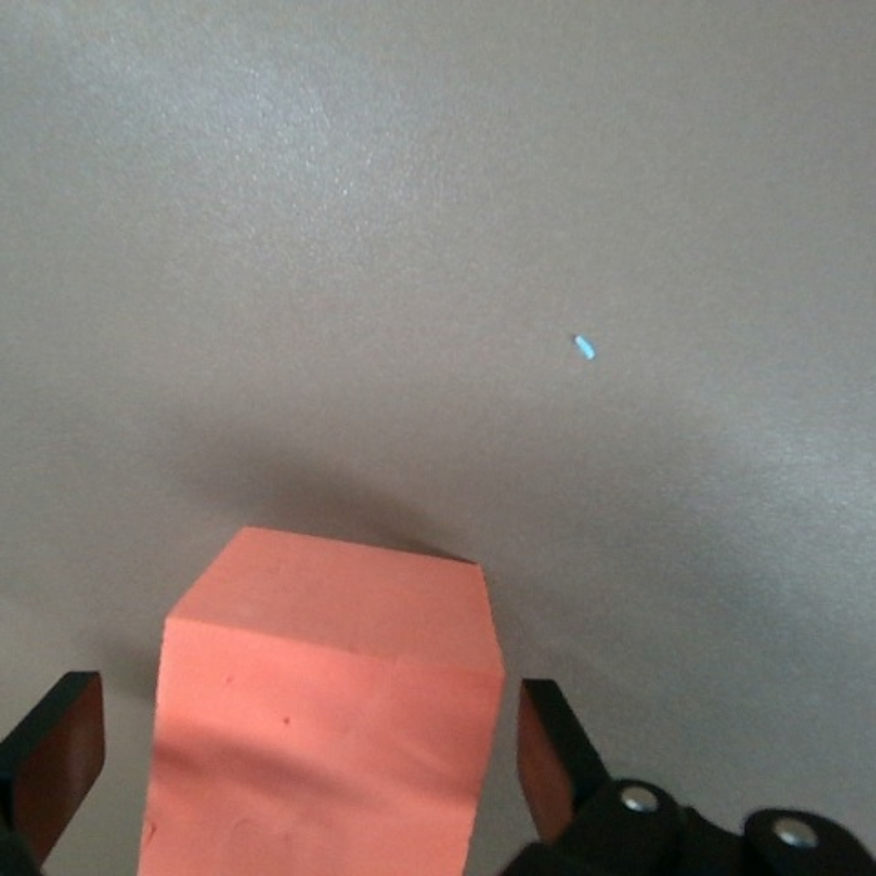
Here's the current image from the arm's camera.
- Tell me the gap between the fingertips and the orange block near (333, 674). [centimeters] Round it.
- Straight-line range from the fingertips to the orange block near (333, 674): 4 centimeters.
